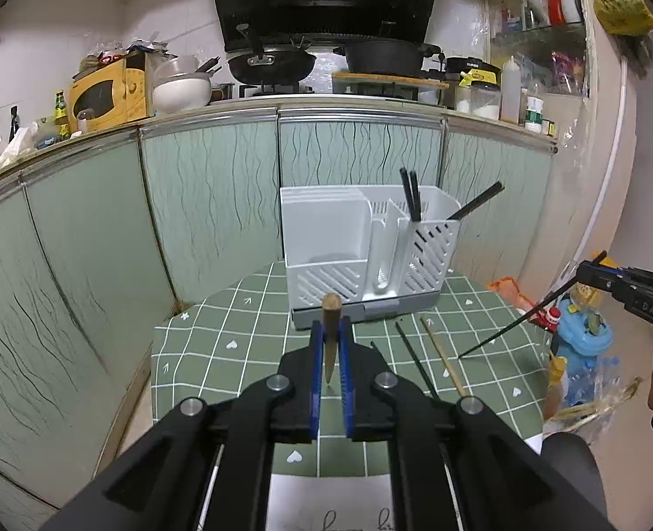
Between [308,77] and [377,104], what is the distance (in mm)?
643

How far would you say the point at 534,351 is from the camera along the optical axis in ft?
1.093

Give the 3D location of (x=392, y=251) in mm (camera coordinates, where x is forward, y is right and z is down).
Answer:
(356, 87, -19)

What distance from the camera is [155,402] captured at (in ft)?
0.977

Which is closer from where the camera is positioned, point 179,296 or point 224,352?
point 224,352

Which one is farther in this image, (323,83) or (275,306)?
(323,83)

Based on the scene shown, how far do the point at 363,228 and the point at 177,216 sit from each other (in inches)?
27.57

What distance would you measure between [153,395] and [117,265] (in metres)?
0.504

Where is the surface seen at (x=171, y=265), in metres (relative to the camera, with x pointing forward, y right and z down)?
(0.886, -0.560, -0.001)

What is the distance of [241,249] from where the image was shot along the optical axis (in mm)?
851

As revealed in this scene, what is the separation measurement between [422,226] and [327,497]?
13.03 inches

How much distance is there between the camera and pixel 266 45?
68.1cm

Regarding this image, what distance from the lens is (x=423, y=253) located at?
367 millimetres

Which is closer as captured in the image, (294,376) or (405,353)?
(294,376)

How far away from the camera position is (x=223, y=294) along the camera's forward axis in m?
0.451

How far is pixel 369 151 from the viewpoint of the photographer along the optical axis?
691 millimetres

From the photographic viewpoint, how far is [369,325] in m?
0.404

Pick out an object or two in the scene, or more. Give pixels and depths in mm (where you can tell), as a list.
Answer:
- white utensil holder (364, 252): 353 mm
- green checked table (256, 350): 357 mm
- wooden chopstick (330, 332): 115 mm
- white paper (327, 511)
